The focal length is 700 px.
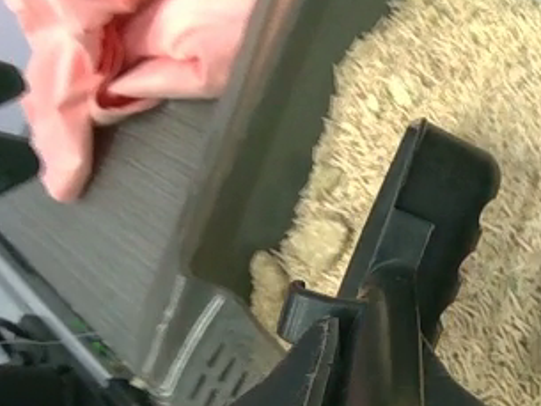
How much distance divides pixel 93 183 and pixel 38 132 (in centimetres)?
5.6

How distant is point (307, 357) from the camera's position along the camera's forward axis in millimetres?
118

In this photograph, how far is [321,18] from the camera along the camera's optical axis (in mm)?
324

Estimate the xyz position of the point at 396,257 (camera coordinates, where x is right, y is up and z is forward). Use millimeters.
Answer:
(32, -14, 176)

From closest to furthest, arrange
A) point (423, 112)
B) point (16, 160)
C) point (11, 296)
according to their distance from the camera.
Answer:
point (16, 160) < point (423, 112) < point (11, 296)

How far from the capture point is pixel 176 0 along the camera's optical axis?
47.4 centimetres

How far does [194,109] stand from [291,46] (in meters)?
0.173

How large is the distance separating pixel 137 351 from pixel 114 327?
0.178 m

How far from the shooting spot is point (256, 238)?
1.114ft

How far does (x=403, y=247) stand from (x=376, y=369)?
0.247ft

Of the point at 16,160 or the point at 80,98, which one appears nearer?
the point at 16,160

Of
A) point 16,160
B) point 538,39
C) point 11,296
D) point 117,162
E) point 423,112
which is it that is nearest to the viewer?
point 16,160

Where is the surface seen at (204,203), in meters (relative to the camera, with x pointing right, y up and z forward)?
(-0.028, 0.000, 0.316)

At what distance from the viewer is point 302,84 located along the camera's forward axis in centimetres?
33.0

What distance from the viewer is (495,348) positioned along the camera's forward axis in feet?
0.859

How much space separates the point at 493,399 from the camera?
10.19 inches

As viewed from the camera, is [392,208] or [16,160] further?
[16,160]

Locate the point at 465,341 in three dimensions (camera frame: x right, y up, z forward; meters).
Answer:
(0.079, -0.056, 0.272)

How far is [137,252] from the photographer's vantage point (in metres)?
0.489

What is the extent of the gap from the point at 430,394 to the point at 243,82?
0.755 feet

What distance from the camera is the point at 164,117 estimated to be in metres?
0.504

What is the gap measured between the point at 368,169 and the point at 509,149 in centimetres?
7.0

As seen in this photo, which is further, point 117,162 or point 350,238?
point 117,162
